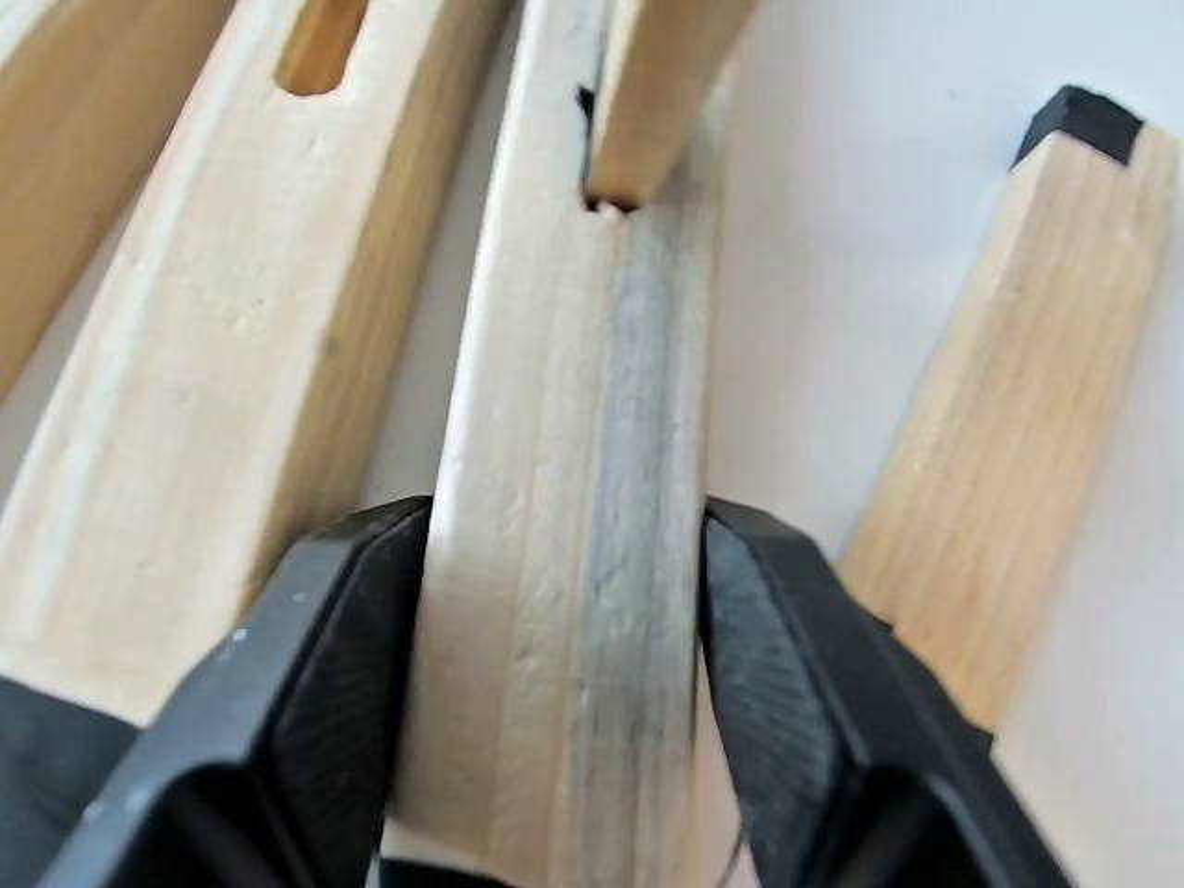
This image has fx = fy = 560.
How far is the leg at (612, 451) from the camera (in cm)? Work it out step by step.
Real size ≈ 3.8 cm
Edges: (446, 427), (702, 464)
Apparent size = √((702 - 446)² + (464 - 427)²) = 259 px
Depth = focal length × real size / apparent size = 560 × 3.8 / 259 = 8.2 cm
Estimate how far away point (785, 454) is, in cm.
9.8
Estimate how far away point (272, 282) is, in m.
0.083
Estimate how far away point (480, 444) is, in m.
0.080
